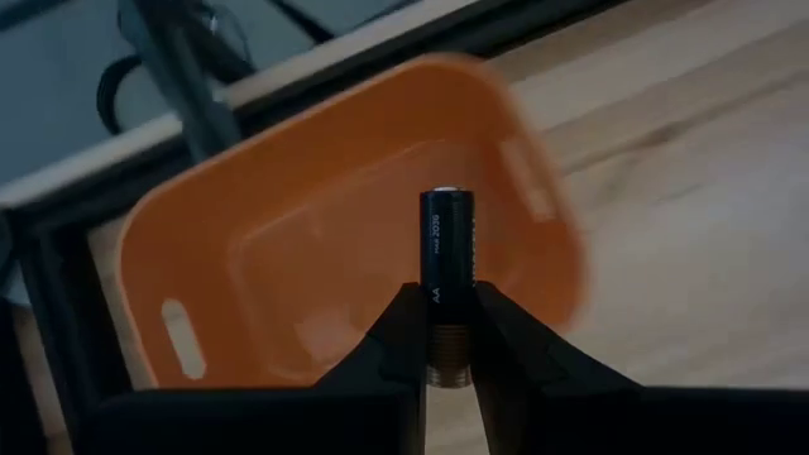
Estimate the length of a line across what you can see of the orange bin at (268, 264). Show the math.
True size ≈ 15.7 cm
Opposite edges: (120, 279), (553, 177)
Size in the image = √((553 − 120)² + (279 − 177)²) = 445 px
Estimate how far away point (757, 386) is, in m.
0.174
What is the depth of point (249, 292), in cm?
20.0
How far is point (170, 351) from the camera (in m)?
0.154
